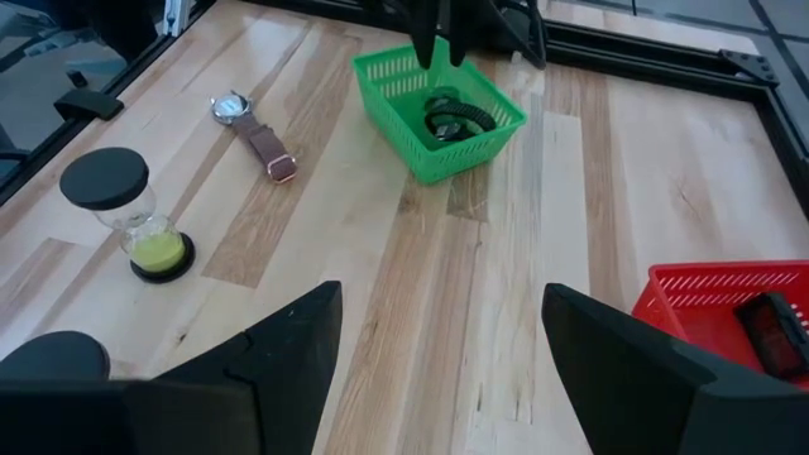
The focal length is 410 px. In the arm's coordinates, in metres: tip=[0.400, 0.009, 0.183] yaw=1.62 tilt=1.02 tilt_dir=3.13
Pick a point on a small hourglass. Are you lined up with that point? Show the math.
Small hourglass: pixel (105, 178)
Where the gripper would land if lowered vertically: (391, 441)
Error right in the picture ≈ -0.182 m
Error up in the picture ≈ 0.121 m
Picture right, in the arm's axes = (cos(yaw), sin(yaw)) = (cos(1.62), sin(1.62)) = (-0.049, 0.999)
Picture up, in the arm's axes = (-sin(yaw), cos(yaw)) = (-0.999, -0.049)
Move = error right · picture right + error up · picture up = -0.182 · (-0.049, 0.999) + 0.121 · (-0.999, -0.049) = (-0.112, -0.188) m
New position = tip + move = (0.400, 0.009) + (-0.112, -0.188) = (0.288, -0.179) m
Distance to move = √((-0.112)² + (-0.188)²) = 0.219 m
Lined up (within 0.02 m)? 0.219 ≥ 0.02, so no
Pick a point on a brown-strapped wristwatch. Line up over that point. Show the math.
Brown-strapped wristwatch: pixel (231, 106)
Where the gripper would land if lowered vertically: (391, 441)
Error right in the picture ≈ -0.174 m
Error up in the picture ≈ 0.307 m
Picture right, in the arm's axes = (cos(yaw), sin(yaw)) = (cos(1.62), sin(1.62)) = (-0.049, 0.999)
Picture up, in the arm's axes = (-sin(yaw), cos(yaw)) = (-0.999, -0.049)
Move = error right · picture right + error up · picture up = -0.174 · (-0.049, 0.999) + 0.307 · (-0.999, -0.049) = (-0.298, -0.189) m
New position = tip + move = (0.400, 0.009) + (-0.298, -0.189) = (0.102, -0.180) m
Distance to move = √((-0.298)² + (-0.189)²) = 0.353 m
Lined up to begin with (within 0.02 m)? 0.353 ≥ 0.02, so no
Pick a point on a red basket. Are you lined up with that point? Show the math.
Red basket: pixel (692, 296)
Where the gripper would land if lowered vertically: (391, 441)
Error right in the picture ≈ 0.234 m
Error up in the picture ≈ 0.103 m
Picture right, in the arm's axes = (cos(yaw), sin(yaw)) = (cos(1.62), sin(1.62)) = (-0.049, 0.999)
Picture up, in the arm's axes = (-sin(yaw), cos(yaw)) = (-0.999, -0.049)
Move = error right · picture right + error up · picture up = 0.234 · (-0.049, 0.999) + 0.103 · (-0.999, -0.049) = (-0.114, 0.229) m
New position = tip + move = (0.400, 0.009) + (-0.114, 0.229) = (0.286, 0.238) m
Distance to move = √((-0.114)² + 0.229²) = 0.256 m
Lined up (within 0.02 m)? 0.256 ≥ 0.02, so no
